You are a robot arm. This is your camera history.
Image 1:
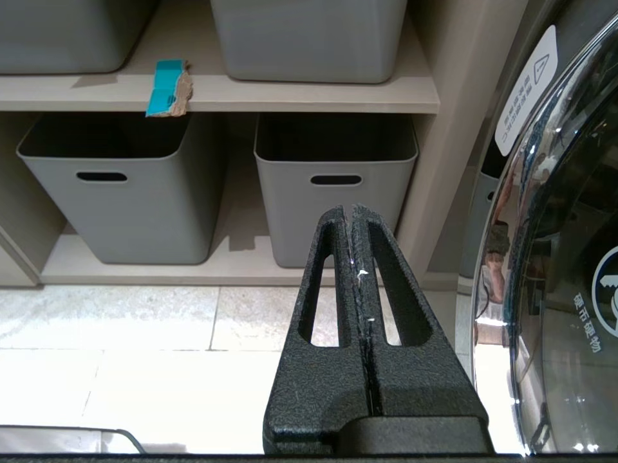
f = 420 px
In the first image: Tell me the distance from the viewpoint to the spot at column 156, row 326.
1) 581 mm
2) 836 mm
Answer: 2) 836 mm
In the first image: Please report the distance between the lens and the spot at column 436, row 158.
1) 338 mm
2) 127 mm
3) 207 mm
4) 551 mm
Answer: 4) 551 mm
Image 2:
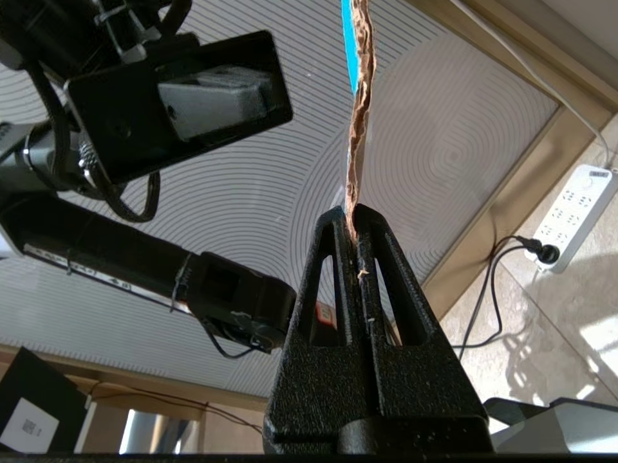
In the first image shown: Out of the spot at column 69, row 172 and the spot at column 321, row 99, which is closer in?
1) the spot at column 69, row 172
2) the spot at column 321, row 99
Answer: 2) the spot at column 321, row 99
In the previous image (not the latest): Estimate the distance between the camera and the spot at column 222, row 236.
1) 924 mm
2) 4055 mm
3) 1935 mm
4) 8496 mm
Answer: 1) 924 mm
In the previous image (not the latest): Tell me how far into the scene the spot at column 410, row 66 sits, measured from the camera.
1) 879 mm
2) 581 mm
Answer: 2) 581 mm
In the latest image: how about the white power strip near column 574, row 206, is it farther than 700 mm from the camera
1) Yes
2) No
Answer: 1) Yes
